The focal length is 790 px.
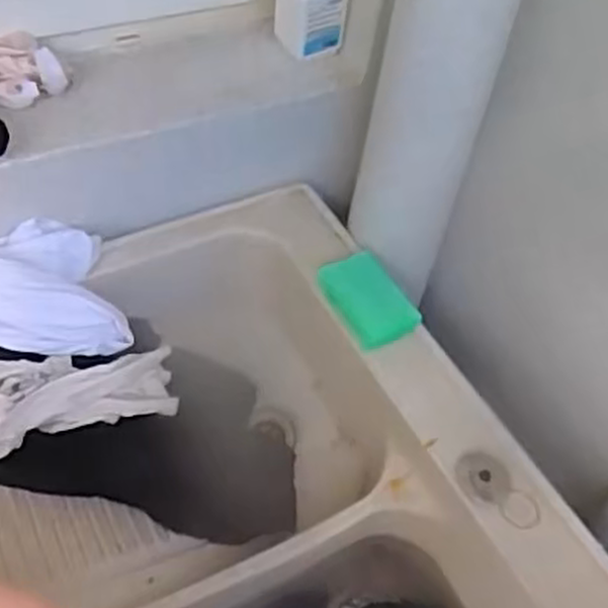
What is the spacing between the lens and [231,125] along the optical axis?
838mm

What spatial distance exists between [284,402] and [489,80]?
0.42m

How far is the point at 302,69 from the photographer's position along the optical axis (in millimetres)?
870

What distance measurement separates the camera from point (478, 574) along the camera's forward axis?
0.76 meters

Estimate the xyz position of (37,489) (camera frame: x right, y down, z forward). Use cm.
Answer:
(-24.4, 16.4, 74.5)

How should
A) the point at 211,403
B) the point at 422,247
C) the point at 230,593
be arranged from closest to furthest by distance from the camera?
1. the point at 230,593
2. the point at 211,403
3. the point at 422,247

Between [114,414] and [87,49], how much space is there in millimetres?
397

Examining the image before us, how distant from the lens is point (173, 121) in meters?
0.82

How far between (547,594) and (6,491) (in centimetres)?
47.5

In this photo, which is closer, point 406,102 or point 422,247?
point 406,102

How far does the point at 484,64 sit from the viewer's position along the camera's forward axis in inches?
29.25

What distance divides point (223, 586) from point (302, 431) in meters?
0.21

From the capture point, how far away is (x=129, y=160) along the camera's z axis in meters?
0.81

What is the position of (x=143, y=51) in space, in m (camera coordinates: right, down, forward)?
(-0.185, -0.290, 0.867)

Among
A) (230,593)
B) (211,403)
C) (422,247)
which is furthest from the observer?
(422,247)

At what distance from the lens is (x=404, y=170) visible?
891 millimetres

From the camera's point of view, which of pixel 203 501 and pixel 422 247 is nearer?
pixel 203 501

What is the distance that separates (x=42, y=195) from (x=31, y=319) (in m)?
0.13

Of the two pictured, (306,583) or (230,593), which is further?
(306,583)

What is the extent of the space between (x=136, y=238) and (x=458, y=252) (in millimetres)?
372

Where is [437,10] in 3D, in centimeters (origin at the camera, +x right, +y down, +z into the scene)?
(12.0, -26.5, 69.2)

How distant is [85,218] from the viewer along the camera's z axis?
0.85 m

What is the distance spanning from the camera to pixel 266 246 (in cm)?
92.1
